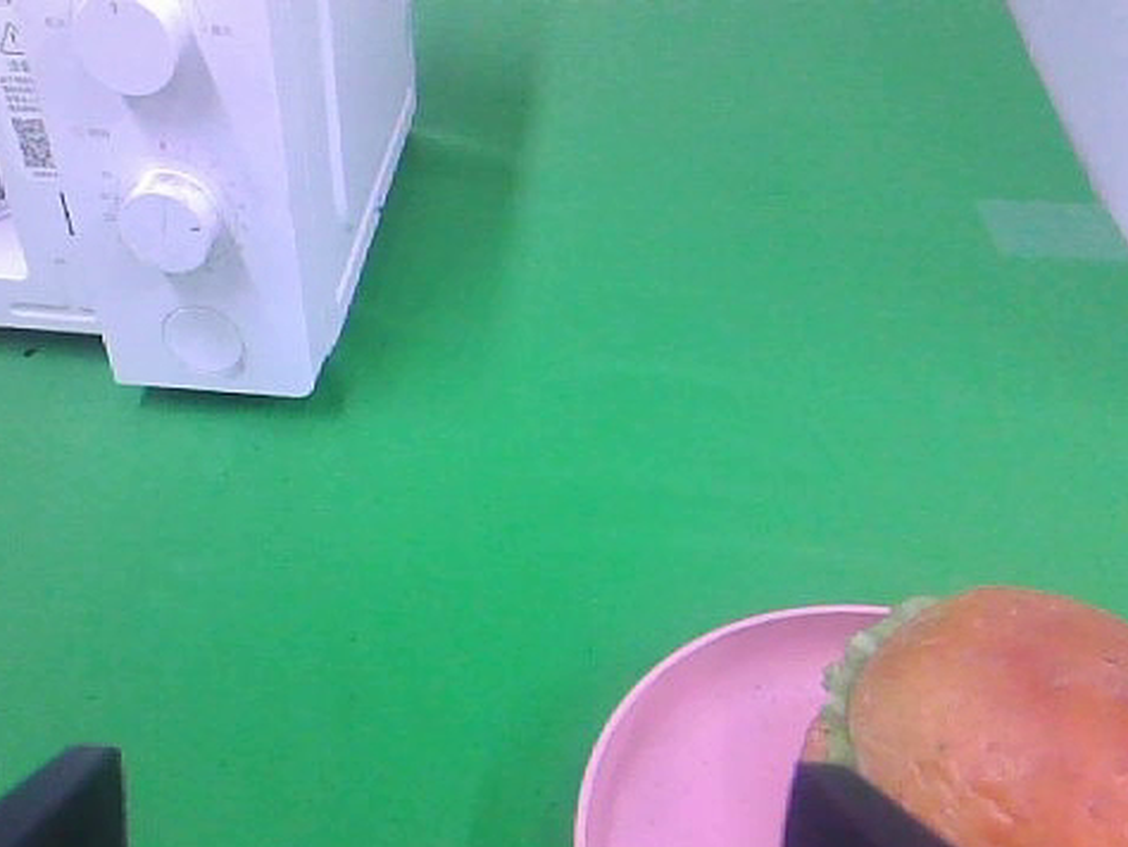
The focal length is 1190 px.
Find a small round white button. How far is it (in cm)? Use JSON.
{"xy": [170, 224], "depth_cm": 45.6}
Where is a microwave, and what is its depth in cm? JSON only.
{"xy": [155, 177], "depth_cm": 45.5}
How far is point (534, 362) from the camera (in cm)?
57.0
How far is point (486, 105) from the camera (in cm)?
73.9
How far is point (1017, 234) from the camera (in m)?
0.64
